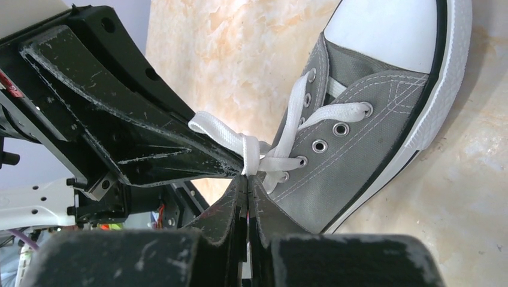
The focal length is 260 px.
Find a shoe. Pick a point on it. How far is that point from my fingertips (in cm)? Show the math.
Where the fingertips would meet: pixel (247, 181), depth ≈ 14.9 cm
Shoe: pixel (374, 91), depth ≈ 13.6 cm
Ahead = object depth - fingertip depth = 13.6 - 14.9 = -1.3 cm
Right of the fingertips ≈ 6.8 cm
Down from the fingertips ≈ -4.9 cm
Total distance = √(ahead² + right² + down²) = √((-1.3)² + 6.8² + (-4.9)²) = 8.5 cm
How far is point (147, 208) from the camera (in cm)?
47.6
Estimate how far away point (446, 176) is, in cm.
14.6
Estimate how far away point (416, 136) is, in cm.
13.9
